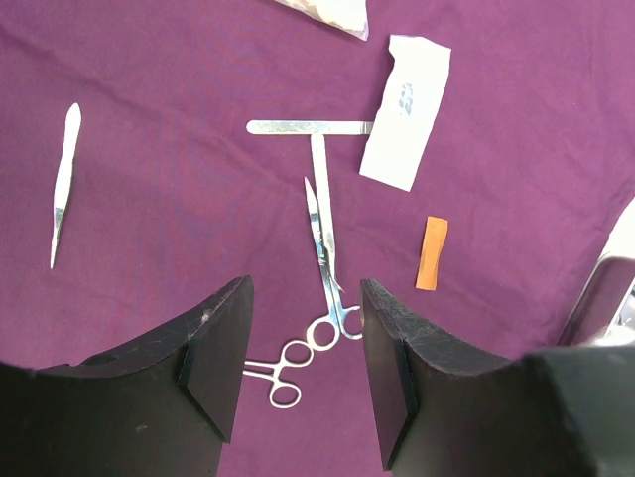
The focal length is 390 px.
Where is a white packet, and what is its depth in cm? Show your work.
Pixel: (415, 84)
Opposite edges: (390, 185), (423, 38)
Apparent span = sqrt((423 - 390)**2 + (185 - 38)**2) = 151 px
Physical span ~ 11.1 cm
Distance = focal length * physical span / apparent span = 390 * 11.1 / 151 = 28.7 cm
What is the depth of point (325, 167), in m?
0.283
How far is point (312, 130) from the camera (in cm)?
27.5
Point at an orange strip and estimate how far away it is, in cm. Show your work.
Pixel: (435, 236)
Opposite edges: (425, 289), (438, 218)
Apparent span = sqrt((438 - 425)**2 + (289 - 218)**2) = 72 px
Physical span ~ 6.0 cm
Distance = focal length * physical span / apparent span = 390 * 6.0 / 72 = 32.5 cm
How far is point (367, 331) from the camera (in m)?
0.128
